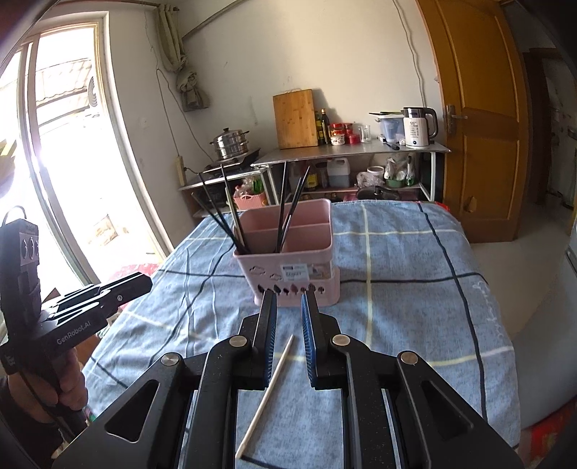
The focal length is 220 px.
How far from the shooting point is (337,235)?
1.654 ft

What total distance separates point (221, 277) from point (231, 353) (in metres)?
0.407

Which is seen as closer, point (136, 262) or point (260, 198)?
point (260, 198)

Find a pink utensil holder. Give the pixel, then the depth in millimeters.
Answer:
(289,260), 310 millimeters

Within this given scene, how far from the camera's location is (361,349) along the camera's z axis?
7.2 cm

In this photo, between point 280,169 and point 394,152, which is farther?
point 280,169

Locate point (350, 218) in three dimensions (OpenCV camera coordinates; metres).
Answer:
(0.161, -0.061, 0.550)

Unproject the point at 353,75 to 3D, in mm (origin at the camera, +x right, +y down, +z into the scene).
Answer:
(472, -1188, 1198)

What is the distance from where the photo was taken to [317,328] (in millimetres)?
88

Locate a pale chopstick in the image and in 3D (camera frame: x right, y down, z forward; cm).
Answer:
(266,395), at (-2.6, 19.6, 23.4)

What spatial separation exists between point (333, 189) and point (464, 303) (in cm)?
142.0

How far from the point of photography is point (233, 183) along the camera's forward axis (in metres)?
1.578

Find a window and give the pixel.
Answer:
(65, 162)

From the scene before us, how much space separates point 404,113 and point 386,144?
0.261 meters

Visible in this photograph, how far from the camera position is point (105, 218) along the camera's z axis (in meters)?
3.065

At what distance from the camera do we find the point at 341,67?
1.185 metres

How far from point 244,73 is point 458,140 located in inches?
63.60

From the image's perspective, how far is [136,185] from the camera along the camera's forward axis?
1.256m

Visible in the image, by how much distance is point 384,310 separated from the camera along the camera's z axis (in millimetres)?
302

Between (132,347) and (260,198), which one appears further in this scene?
(260,198)
